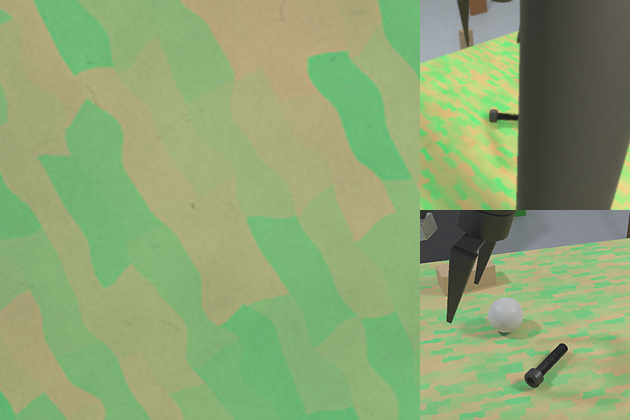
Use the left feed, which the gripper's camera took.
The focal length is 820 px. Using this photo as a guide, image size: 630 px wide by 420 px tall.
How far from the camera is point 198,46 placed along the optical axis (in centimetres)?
20.0

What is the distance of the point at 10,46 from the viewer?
20.8cm

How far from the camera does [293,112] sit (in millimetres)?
198

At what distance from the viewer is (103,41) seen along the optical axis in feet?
0.668

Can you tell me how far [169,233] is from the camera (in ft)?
0.684

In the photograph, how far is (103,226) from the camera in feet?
0.693
